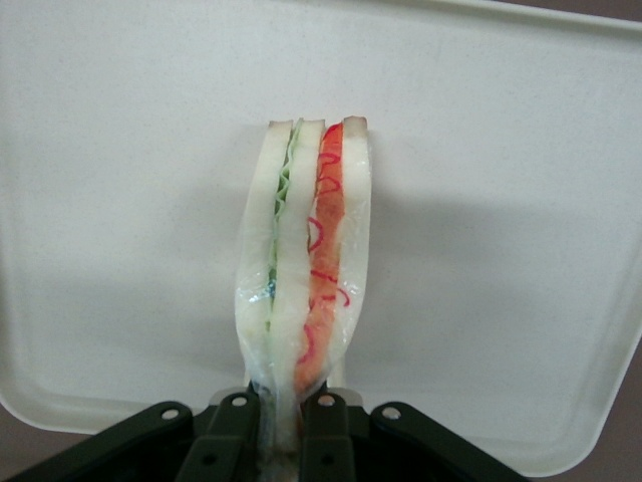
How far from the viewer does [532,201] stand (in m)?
0.212

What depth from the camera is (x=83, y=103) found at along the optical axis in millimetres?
198

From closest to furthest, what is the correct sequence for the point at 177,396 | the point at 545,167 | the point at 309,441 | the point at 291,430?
the point at 309,441, the point at 291,430, the point at 545,167, the point at 177,396

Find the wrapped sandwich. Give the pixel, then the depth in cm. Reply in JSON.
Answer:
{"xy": [306, 276], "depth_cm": 13.0}

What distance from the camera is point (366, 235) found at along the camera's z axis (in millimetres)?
138

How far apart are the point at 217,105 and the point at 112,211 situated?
83mm

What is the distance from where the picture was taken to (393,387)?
0.248m

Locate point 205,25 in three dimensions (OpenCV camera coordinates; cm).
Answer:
(-5.7, -10.7, 18.7)

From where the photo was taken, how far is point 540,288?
0.744 feet

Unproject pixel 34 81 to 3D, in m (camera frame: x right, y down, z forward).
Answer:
(-0.145, -0.082, 0.194)

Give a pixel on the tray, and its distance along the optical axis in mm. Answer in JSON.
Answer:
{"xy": [502, 201], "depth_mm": 212}

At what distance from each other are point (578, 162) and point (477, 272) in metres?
0.078

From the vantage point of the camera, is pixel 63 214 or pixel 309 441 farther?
pixel 63 214

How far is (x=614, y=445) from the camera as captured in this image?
26.2cm

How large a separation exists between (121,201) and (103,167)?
2.0 cm

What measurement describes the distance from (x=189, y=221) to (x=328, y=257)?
0.114m

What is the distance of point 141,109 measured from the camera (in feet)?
0.652

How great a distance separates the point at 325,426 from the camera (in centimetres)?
10.4
